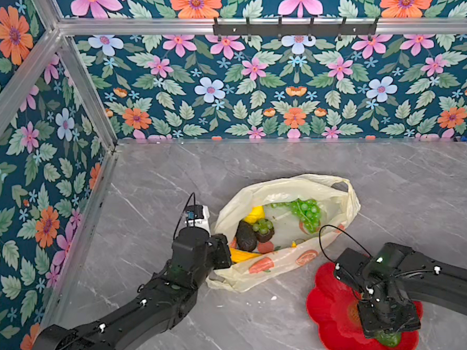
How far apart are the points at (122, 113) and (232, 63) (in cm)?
39.8
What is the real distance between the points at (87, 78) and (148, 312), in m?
0.77
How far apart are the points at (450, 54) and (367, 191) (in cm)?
43.4
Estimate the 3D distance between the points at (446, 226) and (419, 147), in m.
0.29
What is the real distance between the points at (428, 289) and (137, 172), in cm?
89.7
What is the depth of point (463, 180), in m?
1.14
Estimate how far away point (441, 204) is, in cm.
108.4
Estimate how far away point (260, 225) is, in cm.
97.8
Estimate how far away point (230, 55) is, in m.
1.04
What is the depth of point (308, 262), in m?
0.91
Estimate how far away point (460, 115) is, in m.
1.20
